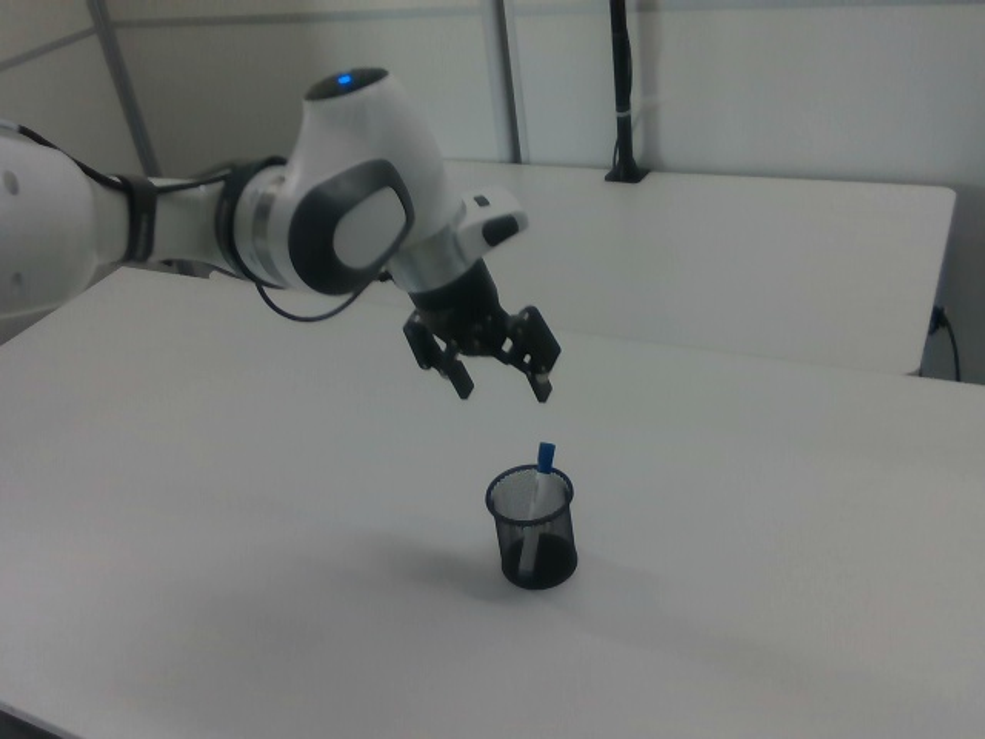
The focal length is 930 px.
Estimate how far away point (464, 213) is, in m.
0.790
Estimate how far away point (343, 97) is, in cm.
69.7
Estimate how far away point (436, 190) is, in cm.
76.1
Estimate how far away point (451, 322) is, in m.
0.828
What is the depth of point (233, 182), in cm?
74.0
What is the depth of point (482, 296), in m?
0.828
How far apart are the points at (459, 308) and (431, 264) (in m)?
0.056
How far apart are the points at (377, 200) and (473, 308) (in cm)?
16.0
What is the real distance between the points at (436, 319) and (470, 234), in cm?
8.7
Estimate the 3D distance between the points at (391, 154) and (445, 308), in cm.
15.4
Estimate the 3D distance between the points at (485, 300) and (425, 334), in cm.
9.8
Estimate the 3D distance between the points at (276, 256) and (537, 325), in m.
0.256
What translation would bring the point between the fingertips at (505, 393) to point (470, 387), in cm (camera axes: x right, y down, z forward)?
-3.6, -0.6, 2.5
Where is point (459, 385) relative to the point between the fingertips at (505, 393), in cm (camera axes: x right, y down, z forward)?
-4.6, -0.8, 0.8
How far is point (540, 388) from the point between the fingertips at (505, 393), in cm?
5.2
